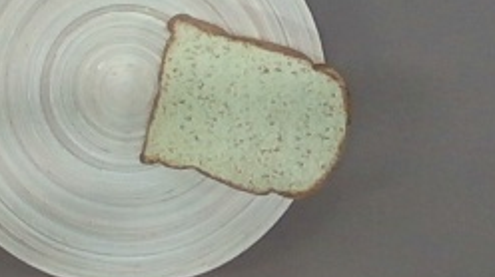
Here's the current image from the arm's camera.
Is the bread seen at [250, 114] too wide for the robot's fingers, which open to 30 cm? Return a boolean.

False

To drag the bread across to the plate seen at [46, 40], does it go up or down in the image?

up

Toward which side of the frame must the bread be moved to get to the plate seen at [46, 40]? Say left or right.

left

